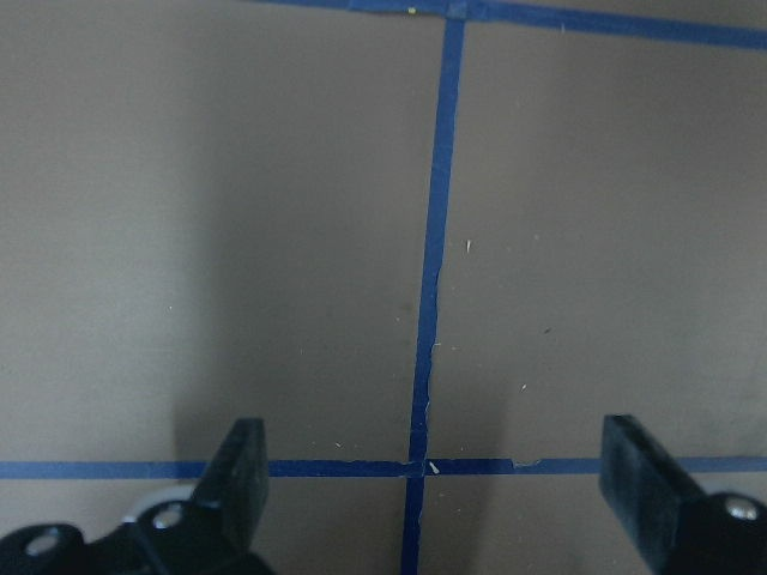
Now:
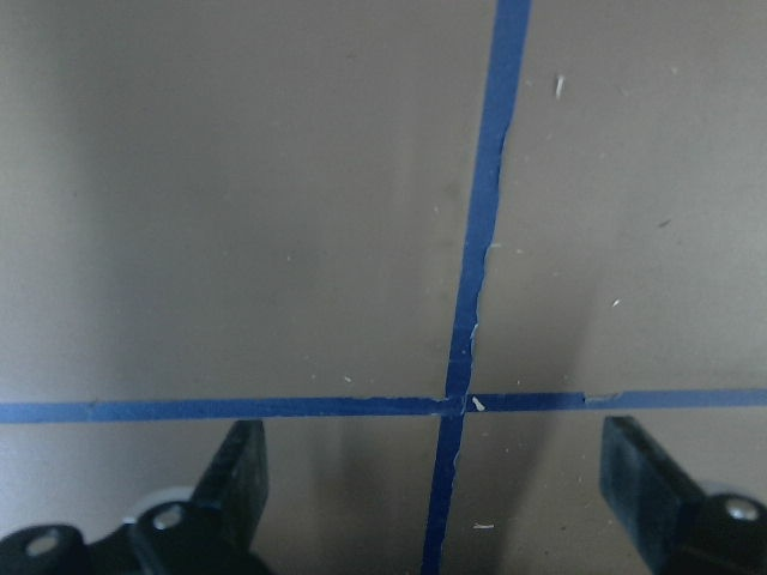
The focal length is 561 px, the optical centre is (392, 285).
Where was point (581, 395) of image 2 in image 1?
[510, 461]
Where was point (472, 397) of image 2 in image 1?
[429, 461]
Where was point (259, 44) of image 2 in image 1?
[292, 222]
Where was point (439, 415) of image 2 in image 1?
[405, 477]
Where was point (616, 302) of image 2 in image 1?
[524, 386]
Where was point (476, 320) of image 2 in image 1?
[428, 399]
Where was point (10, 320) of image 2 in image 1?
[109, 395]
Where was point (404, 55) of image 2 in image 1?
[376, 228]
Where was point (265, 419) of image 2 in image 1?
[276, 479]
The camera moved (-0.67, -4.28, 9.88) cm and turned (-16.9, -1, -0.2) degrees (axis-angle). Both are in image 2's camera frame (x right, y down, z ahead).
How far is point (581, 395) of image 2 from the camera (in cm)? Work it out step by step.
Same point in image 1: (510, 461)
Lens distortion: small
With the camera's turn undone = (510, 461) rotated by (16.9, 1, 0.2) degrees = (514, 291)
Disparity in y = 291 - 395 = -104 px
Pixels from centre = 291 - 285 = 6 px
Depth = (focal length * move down - pixels from centre * move ahead) / disparity = (561 * (-4.28) - 6 * 9.88) / (-104) = (-2401.08 - 59.28) / (-104) = -2460.36 / (-104) = 23.7 cm
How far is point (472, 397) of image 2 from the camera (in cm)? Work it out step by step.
Same point in image 1: (429, 461)
Lens distortion: small
With the camera's turn undone = (429, 461) rotated by (16.9, 1, 0.2) degrees = (437, 290)
Disparity in y = 290 - 397 = -107 px
Pixels from centre = 290 - 285 = 5 px
Depth = (focal length * move down - pixels from centre * move ahead) / disparity = (561 * (-4.28) - 5 * 9.88) / (-107) = (-2401.08 - 49.4) / (-107) = -2450.48 / (-107) = 22.9 cm
